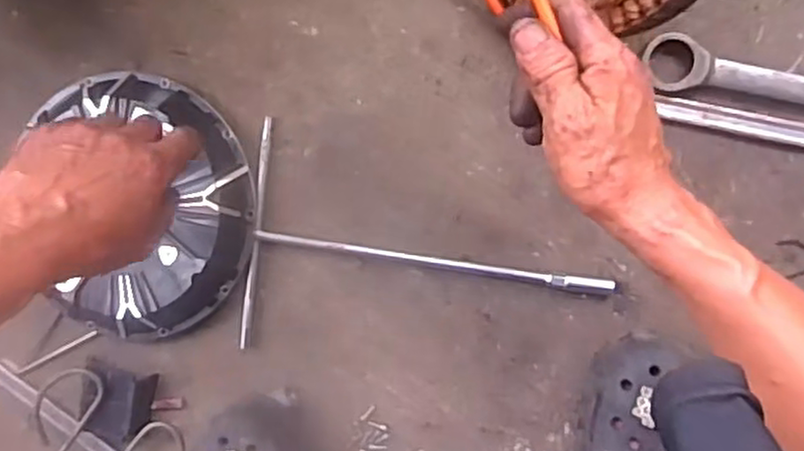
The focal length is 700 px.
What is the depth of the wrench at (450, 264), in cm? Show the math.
Edge pixels: (239, 337), (618, 284)
True span parallel to the image plane: about 30.9 cm
Span in the image = sqrt((618 - 239)^2 + (337 - 284)^2) = 383 px
Depth = focal length * true span / span in the image = 700 * 30.9 / 383 = 56.5 cm
